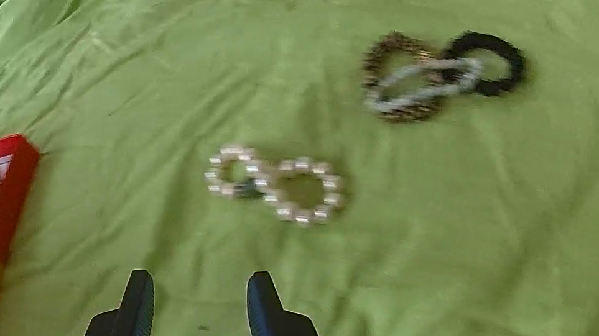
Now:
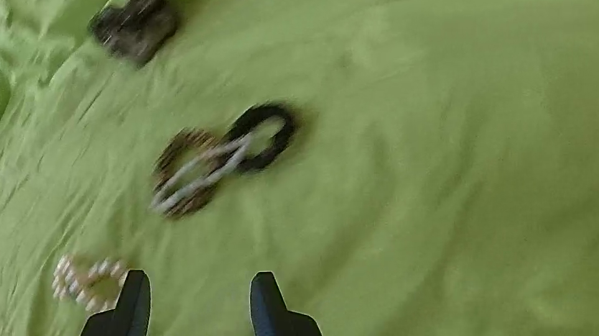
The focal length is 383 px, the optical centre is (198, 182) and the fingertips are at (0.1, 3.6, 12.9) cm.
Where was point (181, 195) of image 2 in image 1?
[416, 98]
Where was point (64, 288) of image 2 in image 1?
[229, 185]
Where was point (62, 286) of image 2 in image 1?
[225, 182]
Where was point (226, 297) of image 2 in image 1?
[473, 222]
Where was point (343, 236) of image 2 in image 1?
[581, 185]
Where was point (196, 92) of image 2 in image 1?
[396, 0]
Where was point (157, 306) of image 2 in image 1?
[375, 221]
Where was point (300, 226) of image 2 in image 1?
[541, 164]
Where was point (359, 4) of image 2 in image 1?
out of view
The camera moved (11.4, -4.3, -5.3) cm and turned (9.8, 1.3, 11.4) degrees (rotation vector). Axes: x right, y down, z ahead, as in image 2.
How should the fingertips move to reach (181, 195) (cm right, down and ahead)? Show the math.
Match in image 1: (416, 98)
Lens distortion: too large to triangulate
Depth ≈ 24.8 cm
Right of the camera = (x − centre x) × depth ÷ focal length = (181 − 198) × 24.8 ÷ 383 = -1.1 cm
Down from the camera = (y − centre y) × depth ÷ focal length = (195 − 182) × 24.8 ÷ 383 = 0.8 cm
From the fingertips = (right, down, depth) − fingertips = (-1.1, 0.8, 24.8) − (0.1, 3.6, 12.9) = (-1.2, -2.8, 11.9) cm
Between the fingers? no
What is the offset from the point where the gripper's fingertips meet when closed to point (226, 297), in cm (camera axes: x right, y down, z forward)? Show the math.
Match in image 1: (473, 222)
Lens distortion: too large to triangulate
Depth ≈ 19.7 cm
Right of the camera ≈ 1.5 cm
Down from the camera ≈ 6.1 cm
From the fingertips = (right, down, depth) − fingertips = (1.5, 6.1, 19.7) − (0.1, 3.6, 12.9) = (1.4, 2.5, 6.8) cm
Between the fingers? no
